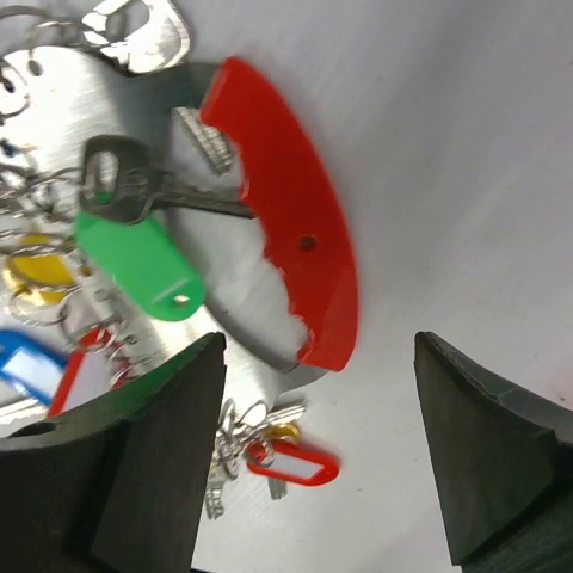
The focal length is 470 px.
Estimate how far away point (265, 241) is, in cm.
15.3
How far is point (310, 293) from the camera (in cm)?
16.4
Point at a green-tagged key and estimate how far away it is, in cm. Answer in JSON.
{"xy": [139, 256], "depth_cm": 14.3}
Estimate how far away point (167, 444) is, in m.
0.094
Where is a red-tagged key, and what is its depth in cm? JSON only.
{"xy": [300, 464], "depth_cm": 22.1}
